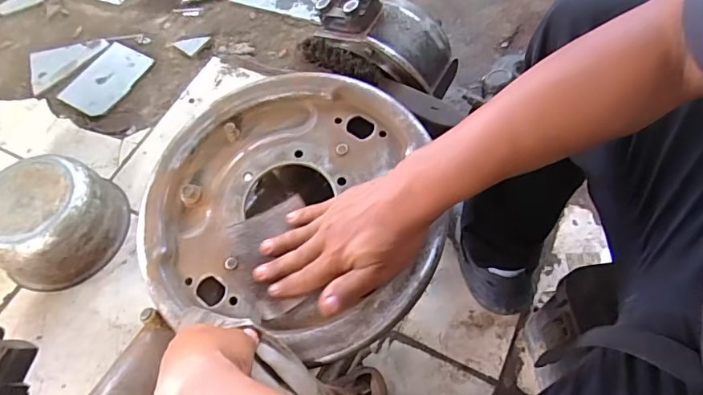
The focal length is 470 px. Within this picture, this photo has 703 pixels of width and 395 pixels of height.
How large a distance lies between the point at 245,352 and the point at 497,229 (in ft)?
1.424

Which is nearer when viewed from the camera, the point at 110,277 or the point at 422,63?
the point at 422,63

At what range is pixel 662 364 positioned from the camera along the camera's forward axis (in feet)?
1.109

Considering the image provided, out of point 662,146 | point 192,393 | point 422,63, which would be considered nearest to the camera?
point 192,393

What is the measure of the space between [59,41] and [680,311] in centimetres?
133.5

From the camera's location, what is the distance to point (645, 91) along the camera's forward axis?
0.336 meters

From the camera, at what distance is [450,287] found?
77.1cm

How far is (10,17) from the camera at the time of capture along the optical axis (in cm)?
116.8

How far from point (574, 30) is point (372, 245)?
34.3 cm

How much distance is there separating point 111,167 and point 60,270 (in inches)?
9.35

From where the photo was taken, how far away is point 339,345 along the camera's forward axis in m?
0.401

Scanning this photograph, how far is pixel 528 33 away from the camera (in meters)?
1.000

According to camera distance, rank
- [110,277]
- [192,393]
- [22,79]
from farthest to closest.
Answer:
[22,79] → [110,277] → [192,393]

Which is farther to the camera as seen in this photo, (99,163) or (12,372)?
(99,163)

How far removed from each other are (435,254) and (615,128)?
6.87 inches

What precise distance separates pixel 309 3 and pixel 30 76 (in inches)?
25.69

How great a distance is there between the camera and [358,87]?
0.502 metres

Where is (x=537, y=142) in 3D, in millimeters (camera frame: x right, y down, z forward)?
(140, -41, 357)

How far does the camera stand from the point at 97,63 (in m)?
1.076

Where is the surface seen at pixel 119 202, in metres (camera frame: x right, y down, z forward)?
(-0.431, 0.010, 0.877)

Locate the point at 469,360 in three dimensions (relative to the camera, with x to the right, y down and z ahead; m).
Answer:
(0.181, 0.251, 0.727)

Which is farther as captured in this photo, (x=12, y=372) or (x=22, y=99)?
(x=22, y=99)

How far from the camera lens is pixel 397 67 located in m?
0.537
